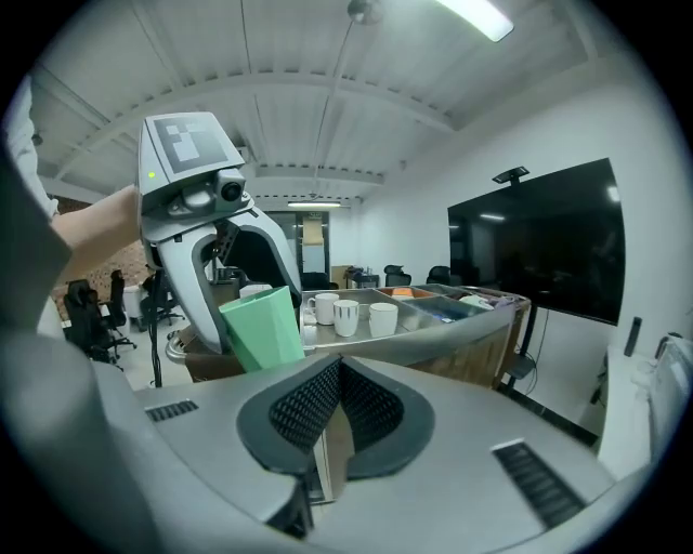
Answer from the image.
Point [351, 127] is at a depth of 1579 millimetres.
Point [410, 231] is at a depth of 2250 millimetres.
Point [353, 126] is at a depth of 1559 millimetres.
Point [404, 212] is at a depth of 2353 millimetres.
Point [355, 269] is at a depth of 3681 millimetres.
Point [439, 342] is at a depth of 324 millimetres.
